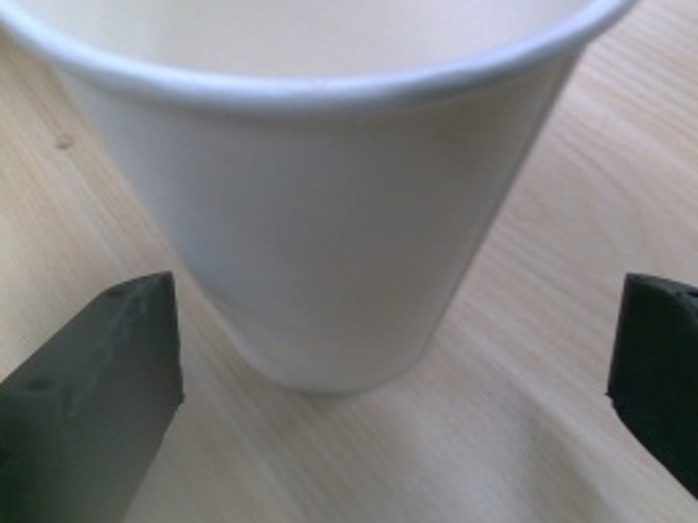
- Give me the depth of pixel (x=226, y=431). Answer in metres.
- It's about 0.122m away.
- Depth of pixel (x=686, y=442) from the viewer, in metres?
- Maybe 0.075m.
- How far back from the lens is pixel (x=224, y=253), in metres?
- Its depth is about 0.079m.
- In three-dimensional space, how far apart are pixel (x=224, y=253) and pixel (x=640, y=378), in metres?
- Best guess: 0.062m.
